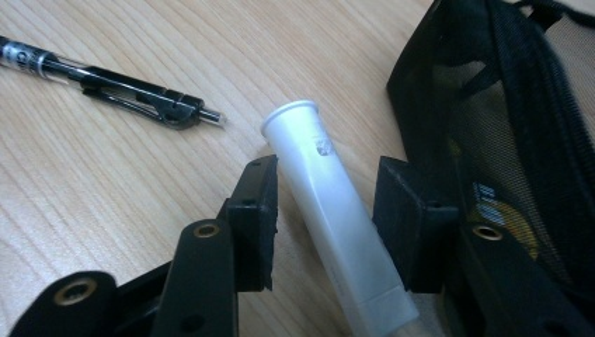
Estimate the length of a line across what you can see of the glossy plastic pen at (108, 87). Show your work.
Actual size ≈ 1.3 cm
Edges: (105, 99), (114, 71)
Apparent size = √((114 - 105)² + (99 - 71)²) = 29 px
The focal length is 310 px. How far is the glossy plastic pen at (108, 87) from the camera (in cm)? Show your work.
Depth = focal length × actual size / apparent size = 310 × 1.3 / 29 = 13.9 cm
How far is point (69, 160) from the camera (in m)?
0.120
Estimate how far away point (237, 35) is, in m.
0.168
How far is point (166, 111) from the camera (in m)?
0.129
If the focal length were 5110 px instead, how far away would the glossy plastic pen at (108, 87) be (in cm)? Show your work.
Depth = focal length × actual size / apparent size = 5110 × 1.3 / 29 = 229.1 cm
